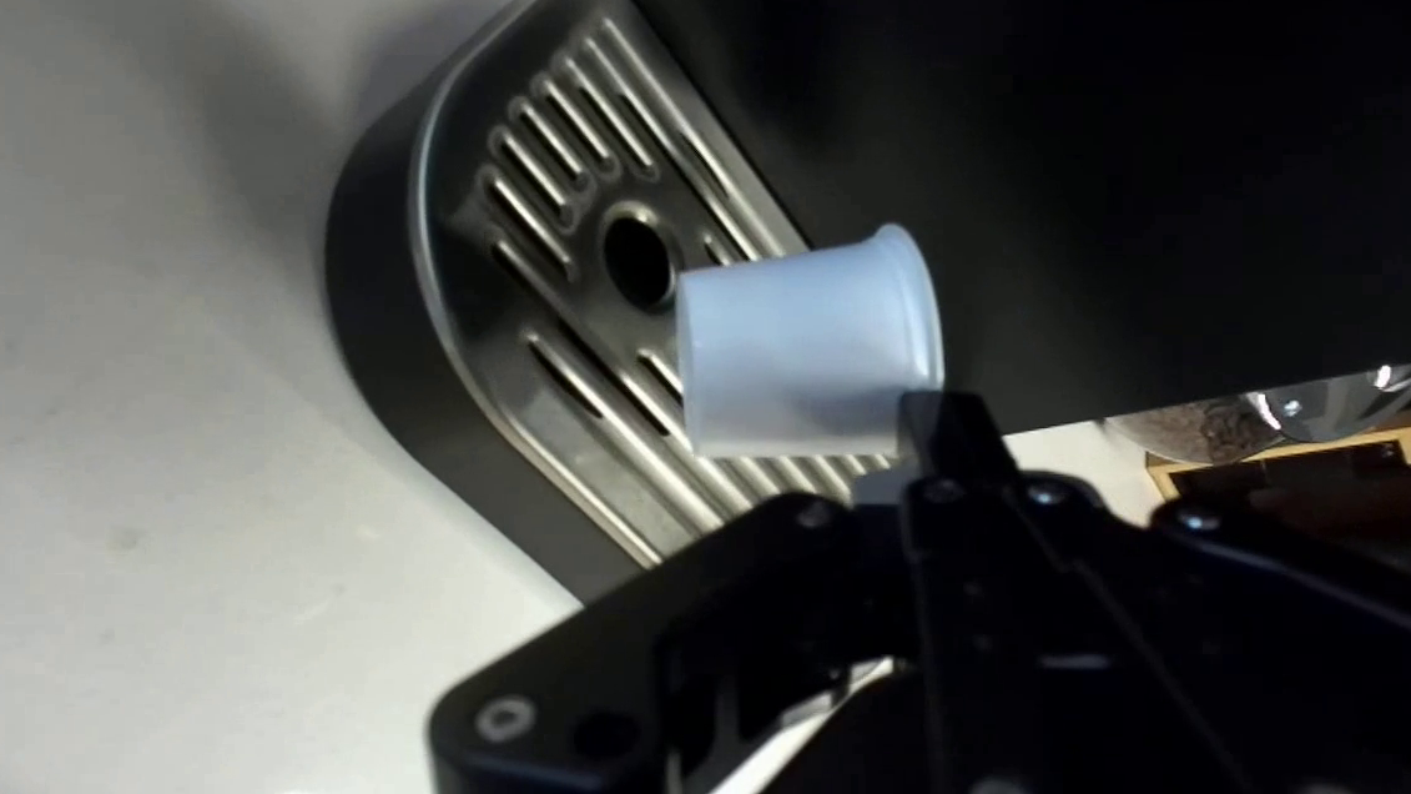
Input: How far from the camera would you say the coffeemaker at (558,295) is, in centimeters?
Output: 20 centimeters, roughly.
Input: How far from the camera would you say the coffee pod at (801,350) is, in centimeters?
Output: 17 centimeters, roughly.
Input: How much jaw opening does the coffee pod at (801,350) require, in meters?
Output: That'd be about 0.05 meters.
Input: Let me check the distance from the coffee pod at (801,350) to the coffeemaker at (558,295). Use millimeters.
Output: Estimated: 61 millimeters.
